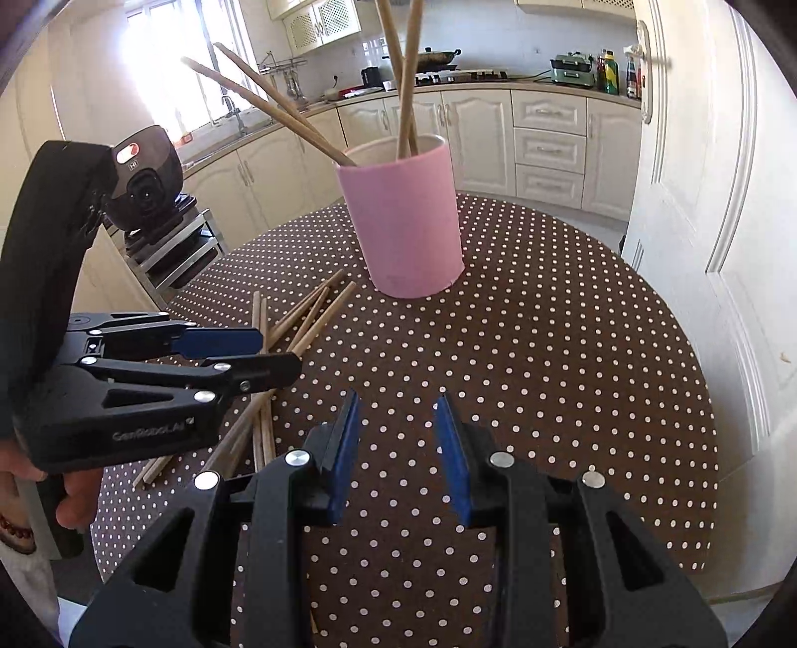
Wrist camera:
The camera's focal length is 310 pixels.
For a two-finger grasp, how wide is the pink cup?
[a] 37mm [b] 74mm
b
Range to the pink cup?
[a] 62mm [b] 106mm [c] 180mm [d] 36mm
c
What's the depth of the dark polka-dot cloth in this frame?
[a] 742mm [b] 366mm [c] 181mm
c
